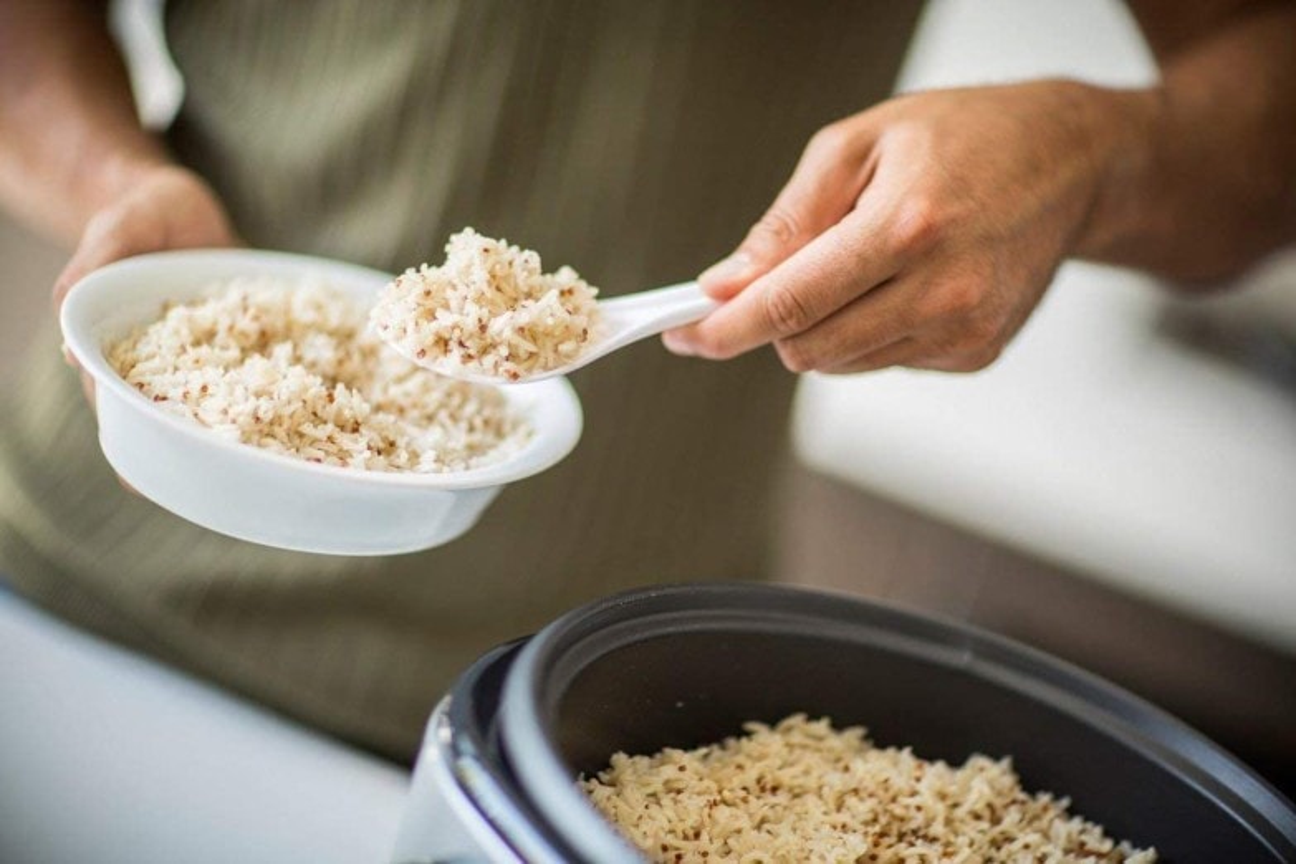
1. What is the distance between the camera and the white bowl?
Approx. 21.3 inches.
